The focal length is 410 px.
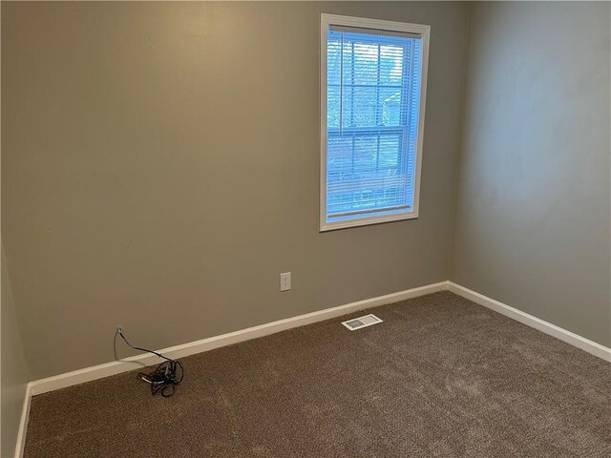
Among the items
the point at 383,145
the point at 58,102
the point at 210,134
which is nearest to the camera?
the point at 58,102

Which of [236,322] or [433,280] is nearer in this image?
[236,322]

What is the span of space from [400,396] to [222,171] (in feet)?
4.93

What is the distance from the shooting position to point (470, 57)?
2857mm

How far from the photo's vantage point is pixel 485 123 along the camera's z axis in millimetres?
2826

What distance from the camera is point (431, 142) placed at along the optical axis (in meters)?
2.92

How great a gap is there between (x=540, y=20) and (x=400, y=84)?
33.7 inches

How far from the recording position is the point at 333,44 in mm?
2426

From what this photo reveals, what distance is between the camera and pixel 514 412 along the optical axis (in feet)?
6.21

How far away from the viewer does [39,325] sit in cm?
204

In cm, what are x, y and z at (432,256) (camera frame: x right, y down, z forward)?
(99, 21, 319)

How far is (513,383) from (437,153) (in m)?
1.60

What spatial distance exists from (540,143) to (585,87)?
1.24ft

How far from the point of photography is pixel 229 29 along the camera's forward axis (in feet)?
6.97

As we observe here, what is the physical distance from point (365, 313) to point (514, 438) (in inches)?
50.7

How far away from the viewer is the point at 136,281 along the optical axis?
220 cm

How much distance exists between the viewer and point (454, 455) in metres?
1.65

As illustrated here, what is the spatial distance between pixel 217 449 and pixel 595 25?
9.10 ft

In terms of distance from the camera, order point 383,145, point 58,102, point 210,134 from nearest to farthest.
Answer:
point 58,102 < point 210,134 < point 383,145

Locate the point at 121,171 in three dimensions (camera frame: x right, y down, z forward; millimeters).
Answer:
(-920, -289, 2045)

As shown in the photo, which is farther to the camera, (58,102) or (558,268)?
(558,268)

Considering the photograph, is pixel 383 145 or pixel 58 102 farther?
pixel 383 145

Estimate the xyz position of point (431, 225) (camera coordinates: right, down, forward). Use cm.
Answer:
(95, -3, 310)
